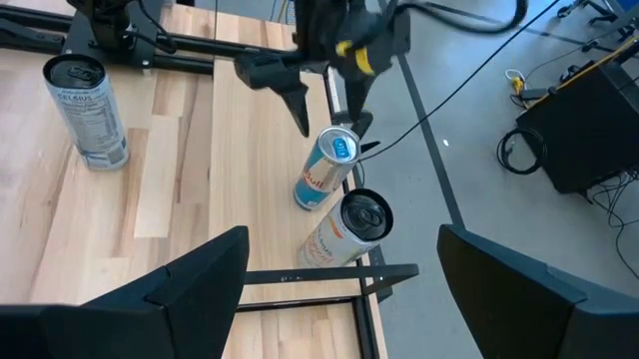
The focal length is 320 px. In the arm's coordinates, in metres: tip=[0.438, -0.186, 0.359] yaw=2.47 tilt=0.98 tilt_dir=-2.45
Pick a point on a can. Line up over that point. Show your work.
Can: at (78, 84)
Going straight down, the gripper lands at: (238, 349)
Offset right in the image ≈ -0.212 m
Offset up in the image ≈ 0.221 m
Image right, in the arm's axes = (cos(yaw), sin(yaw)) = (cos(2.47), sin(2.47)) = (-0.783, 0.622)
Image up, in the arm's axes = (-sin(yaw), cos(yaw)) = (-0.622, -0.783)
Move = offset right · image right + offset up · image up = -0.212 · (-0.783, 0.622) + 0.221 · (-0.622, -0.783) = (0.029, -0.305) m
New position = tip + move = (0.438, -0.186) + (0.029, -0.305) = (0.467, -0.491) m
Distance to move = √(0.029² + (-0.305)²) = 0.306 m
Already lined up (within 0.02 m)? 0.306 ≥ 0.02, so no
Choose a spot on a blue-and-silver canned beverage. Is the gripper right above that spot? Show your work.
Blue-and-silver canned beverage: at (333, 158)
Going straight down, the gripper lands at: (238, 349)
Offset right in the image ≈ 0.061 m
Offset up in the image ≈ 0.174 m
Image right, in the arm's axes = (cos(yaw), sin(yaw)) = (cos(2.47), sin(2.47)) = (-0.783, 0.622)
Image up, in the arm's axes = (-sin(yaw), cos(yaw)) = (-0.622, -0.783)
Move = offset right · image right + offset up · image up = 0.061 · (-0.783, 0.622) + 0.174 · (-0.622, -0.783) = (-0.156, -0.098) m
New position = tip + move = (0.438, -0.186) + (-0.156, -0.098) = (0.282, -0.284) m
Distance to move = √((-0.156)² + (-0.098)²) = 0.184 m
Lined up (within 0.02 m)? 0.184 ≥ 0.02, so no
